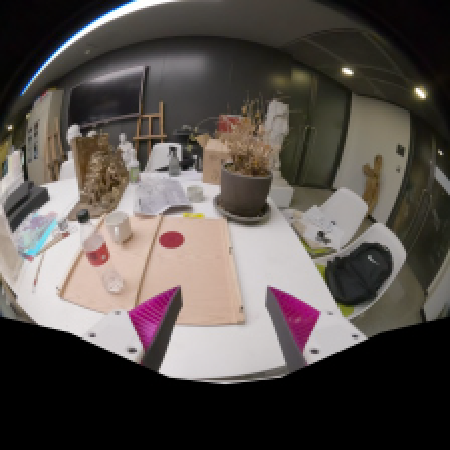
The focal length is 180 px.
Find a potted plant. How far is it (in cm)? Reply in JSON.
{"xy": [246, 181], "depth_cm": 64.9}
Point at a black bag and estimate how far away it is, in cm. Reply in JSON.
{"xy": [364, 274], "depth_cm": 67.8}
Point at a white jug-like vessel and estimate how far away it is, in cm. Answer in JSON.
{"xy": [121, 230], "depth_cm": 51.5}
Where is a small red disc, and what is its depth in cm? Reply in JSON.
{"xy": [171, 240], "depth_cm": 59.5}
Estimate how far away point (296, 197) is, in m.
2.834
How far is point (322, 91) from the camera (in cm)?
216.6
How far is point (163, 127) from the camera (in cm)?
216.5
